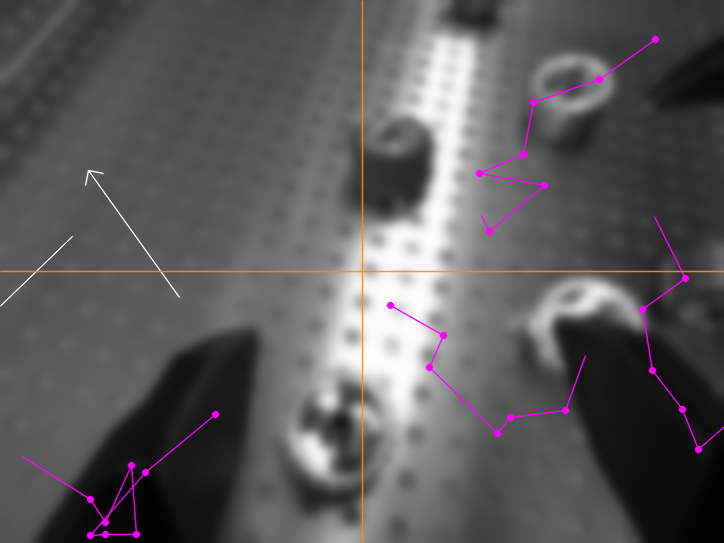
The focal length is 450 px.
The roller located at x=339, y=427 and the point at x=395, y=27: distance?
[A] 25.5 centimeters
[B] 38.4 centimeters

[A]

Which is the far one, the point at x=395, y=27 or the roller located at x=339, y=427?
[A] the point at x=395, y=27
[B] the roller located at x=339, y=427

[A]

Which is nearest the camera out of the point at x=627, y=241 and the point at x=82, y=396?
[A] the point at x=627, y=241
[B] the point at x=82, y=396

[B]

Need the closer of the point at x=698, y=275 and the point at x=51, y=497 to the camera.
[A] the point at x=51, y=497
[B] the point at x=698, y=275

[A]

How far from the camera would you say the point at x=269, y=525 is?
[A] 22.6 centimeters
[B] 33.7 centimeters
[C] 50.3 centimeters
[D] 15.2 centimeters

[D]

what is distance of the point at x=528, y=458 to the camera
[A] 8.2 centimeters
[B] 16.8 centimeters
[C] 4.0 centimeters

[B]

